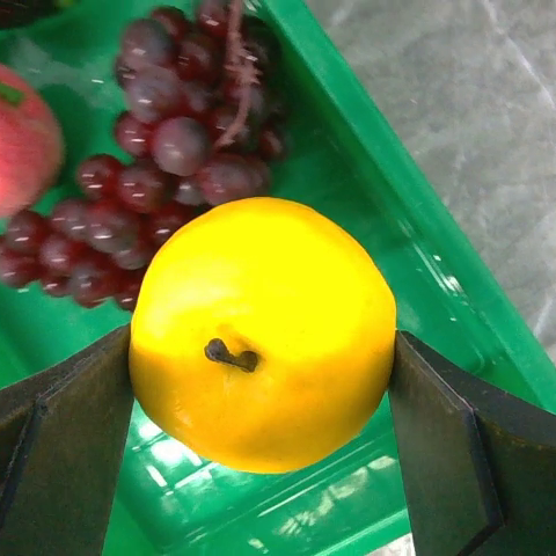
- Width across the yellow-orange fruit near x=263, y=330, please. Measure in m. A rough figure will do. Leave out the unit.
= 0.07
